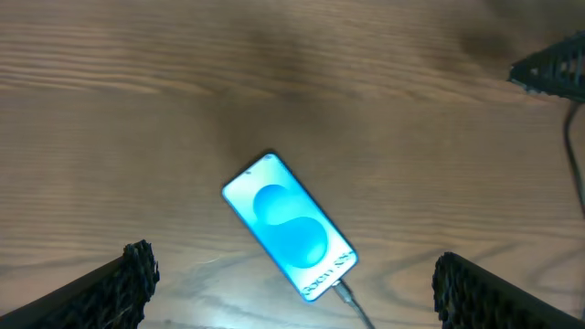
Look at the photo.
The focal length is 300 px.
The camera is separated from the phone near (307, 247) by 32.4 cm.
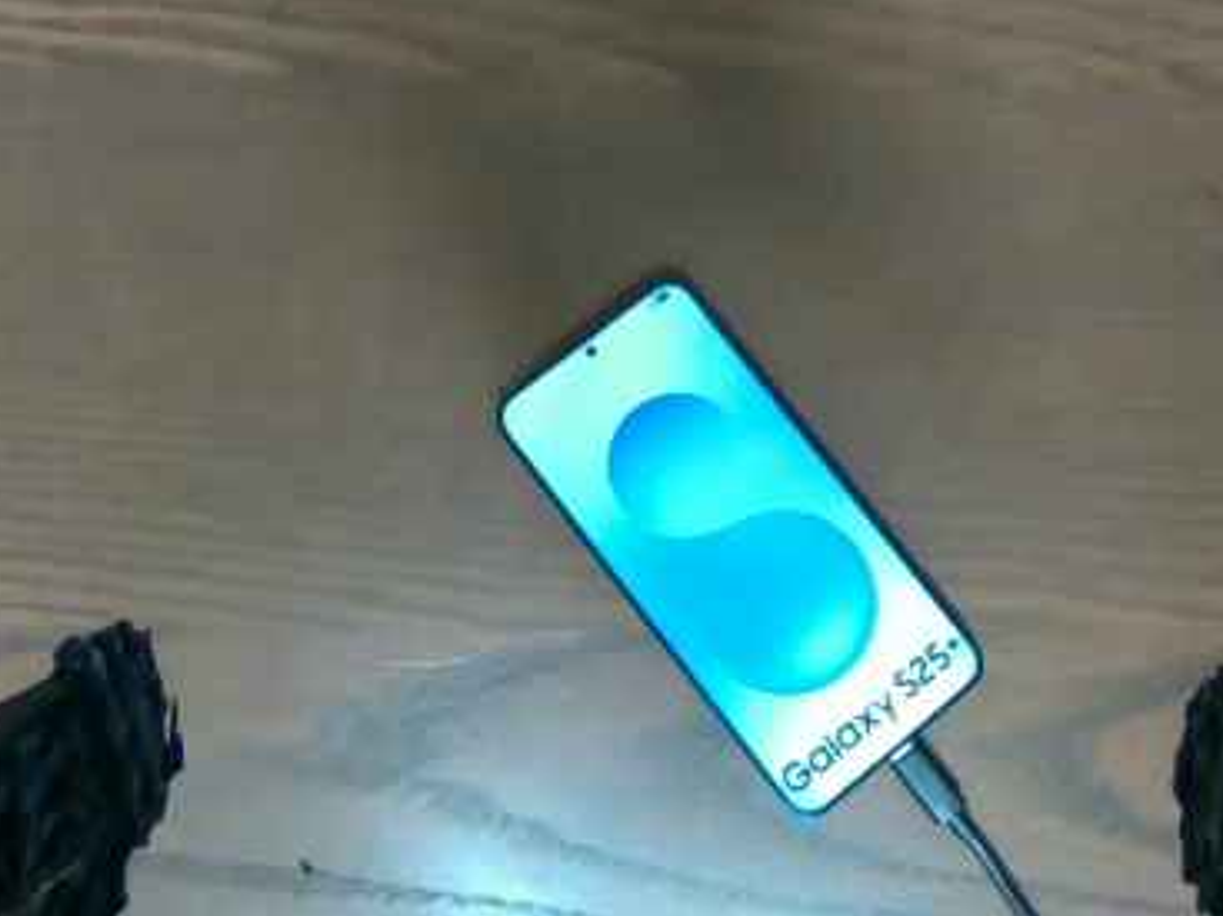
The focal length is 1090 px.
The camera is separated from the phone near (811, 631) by 32.8 cm.
